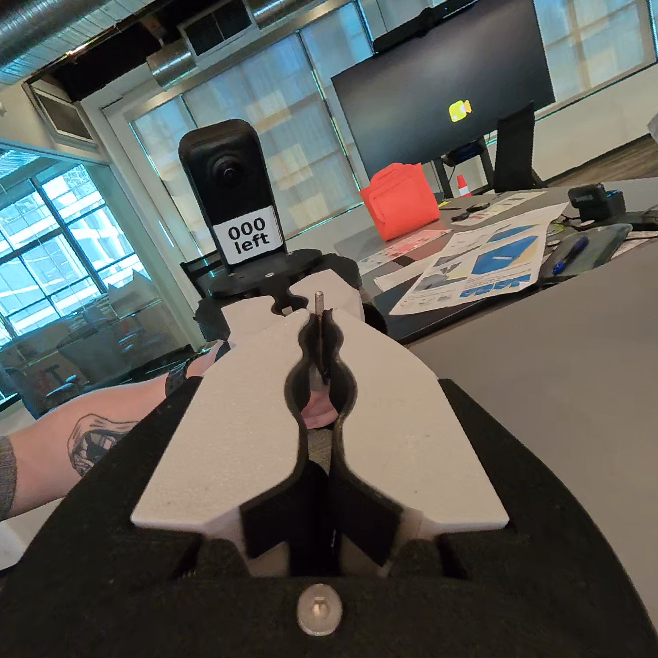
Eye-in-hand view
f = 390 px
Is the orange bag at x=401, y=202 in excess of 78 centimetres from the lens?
Yes
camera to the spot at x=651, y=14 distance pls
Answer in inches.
183.0 inches
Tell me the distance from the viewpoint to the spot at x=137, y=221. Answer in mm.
4666 millimetres
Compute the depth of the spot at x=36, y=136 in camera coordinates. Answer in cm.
335.9 centimetres
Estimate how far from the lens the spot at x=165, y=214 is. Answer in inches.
192.9 inches
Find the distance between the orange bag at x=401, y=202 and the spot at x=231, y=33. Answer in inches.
123.3 inches
